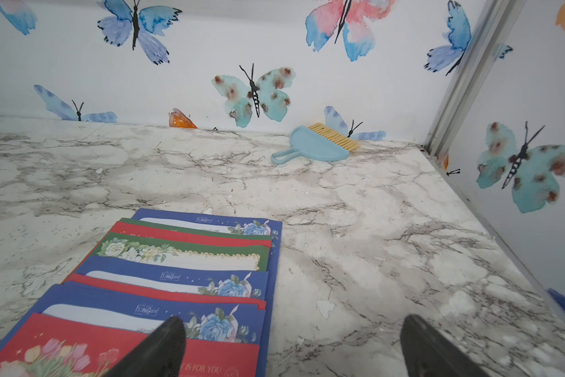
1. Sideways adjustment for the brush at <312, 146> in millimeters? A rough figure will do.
Right: 40 mm
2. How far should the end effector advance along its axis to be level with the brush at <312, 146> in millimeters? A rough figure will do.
Roughly 329 mm
